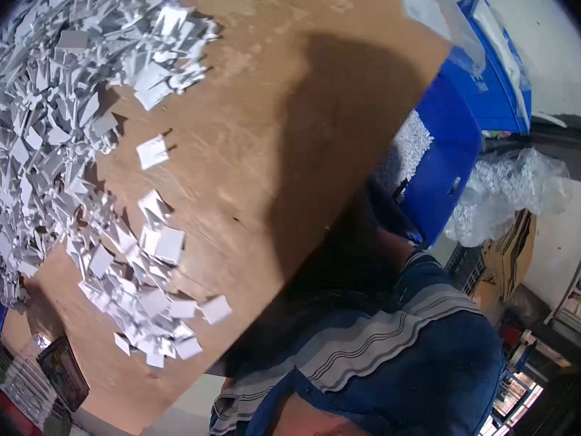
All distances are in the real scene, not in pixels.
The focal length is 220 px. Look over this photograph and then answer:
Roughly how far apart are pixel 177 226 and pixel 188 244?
21mm

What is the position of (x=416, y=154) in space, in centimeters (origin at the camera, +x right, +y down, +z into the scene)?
(59.9, -29.8, 91.0)

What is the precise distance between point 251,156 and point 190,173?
0.06m

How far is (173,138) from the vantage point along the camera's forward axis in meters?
0.17

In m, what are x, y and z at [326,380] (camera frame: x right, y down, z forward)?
(0.044, 0.197, 0.216)

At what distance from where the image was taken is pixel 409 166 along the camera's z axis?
2.968 ft

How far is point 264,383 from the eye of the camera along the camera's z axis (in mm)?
266

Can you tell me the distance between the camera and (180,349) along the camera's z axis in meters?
0.21

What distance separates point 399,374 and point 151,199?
1.052ft

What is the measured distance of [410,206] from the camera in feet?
2.79

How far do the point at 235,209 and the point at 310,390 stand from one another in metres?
0.23

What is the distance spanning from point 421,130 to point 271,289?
1048 millimetres

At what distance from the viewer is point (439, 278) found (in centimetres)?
31.2

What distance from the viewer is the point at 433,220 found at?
2.464ft

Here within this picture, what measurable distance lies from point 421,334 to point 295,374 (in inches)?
6.96

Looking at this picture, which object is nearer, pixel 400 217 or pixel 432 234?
pixel 432 234

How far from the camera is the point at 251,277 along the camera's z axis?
0.22m

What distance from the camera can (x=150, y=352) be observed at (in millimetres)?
192

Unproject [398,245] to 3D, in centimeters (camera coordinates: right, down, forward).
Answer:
(27.6, 7.0, 52.2)
